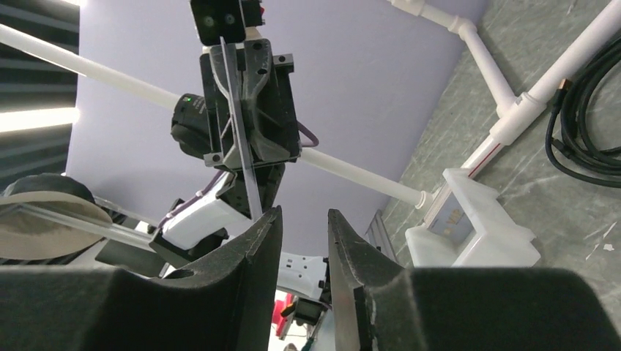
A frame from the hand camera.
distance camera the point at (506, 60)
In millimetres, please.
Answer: 523
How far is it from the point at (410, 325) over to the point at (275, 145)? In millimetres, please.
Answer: 197
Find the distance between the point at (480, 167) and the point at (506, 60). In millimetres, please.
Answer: 202
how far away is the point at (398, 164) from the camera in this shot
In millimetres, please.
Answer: 805
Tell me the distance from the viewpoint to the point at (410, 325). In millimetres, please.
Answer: 31
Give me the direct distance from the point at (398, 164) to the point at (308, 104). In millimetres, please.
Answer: 270
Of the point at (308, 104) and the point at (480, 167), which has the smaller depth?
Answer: point at (480, 167)
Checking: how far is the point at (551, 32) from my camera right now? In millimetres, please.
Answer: 439
